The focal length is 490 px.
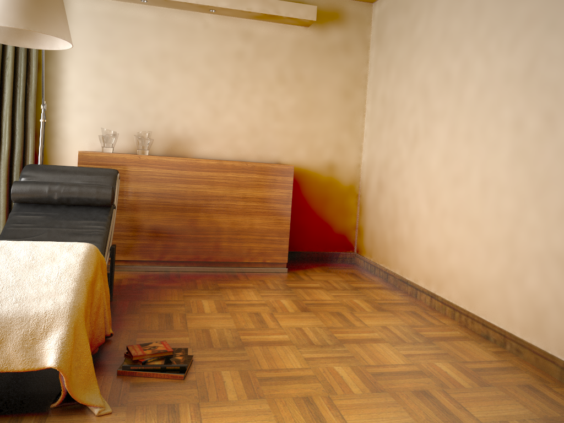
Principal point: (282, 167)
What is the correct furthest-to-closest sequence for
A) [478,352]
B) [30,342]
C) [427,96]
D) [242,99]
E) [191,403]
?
[242,99]
[427,96]
[478,352]
[191,403]
[30,342]

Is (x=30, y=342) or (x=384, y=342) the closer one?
(x=30, y=342)

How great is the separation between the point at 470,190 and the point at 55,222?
2501mm

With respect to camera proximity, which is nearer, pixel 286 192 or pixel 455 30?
pixel 455 30

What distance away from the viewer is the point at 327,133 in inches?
179

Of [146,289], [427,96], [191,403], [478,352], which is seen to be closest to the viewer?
[191,403]

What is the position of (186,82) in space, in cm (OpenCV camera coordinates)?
(-83, -74, 423)

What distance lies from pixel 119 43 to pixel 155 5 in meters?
0.44

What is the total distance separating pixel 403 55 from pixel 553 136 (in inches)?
69.7

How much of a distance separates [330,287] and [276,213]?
744 millimetres

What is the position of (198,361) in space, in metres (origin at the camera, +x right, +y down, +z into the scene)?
(-0.38, 0.88, 2.20)

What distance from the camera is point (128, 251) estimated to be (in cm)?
373

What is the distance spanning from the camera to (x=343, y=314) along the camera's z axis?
3031 mm

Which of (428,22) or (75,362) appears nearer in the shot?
(75,362)

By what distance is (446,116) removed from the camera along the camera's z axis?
331 cm

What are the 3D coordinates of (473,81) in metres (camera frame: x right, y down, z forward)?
(1.20, -0.54, 3.05)

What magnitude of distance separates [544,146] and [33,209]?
2866mm

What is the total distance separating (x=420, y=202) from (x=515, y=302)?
111 centimetres

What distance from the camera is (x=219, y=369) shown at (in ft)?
7.01

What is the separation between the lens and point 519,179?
261cm

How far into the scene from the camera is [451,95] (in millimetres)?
3275

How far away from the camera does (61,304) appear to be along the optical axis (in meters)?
1.72

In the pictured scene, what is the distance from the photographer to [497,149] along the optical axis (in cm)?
279
